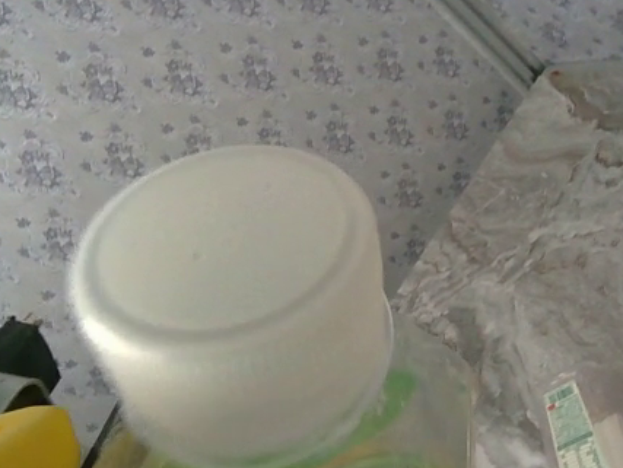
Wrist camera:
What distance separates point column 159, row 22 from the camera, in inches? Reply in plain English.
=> The camera sees point column 159, row 22 at a depth of 25.1 inches.
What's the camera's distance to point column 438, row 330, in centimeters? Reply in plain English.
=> Relative to the camera, point column 438, row 330 sits at a depth of 61.7 centimeters.
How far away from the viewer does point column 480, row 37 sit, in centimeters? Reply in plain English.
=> In camera coordinates, point column 480, row 37 has a depth of 74.5 centimeters.
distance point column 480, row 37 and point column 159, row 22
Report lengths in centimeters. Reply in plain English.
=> The real-world distance between point column 480, row 37 and point column 159, row 22 is approximately 41.2 centimeters.
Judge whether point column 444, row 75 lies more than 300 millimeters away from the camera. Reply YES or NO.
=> YES
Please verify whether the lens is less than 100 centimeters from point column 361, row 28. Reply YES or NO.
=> YES
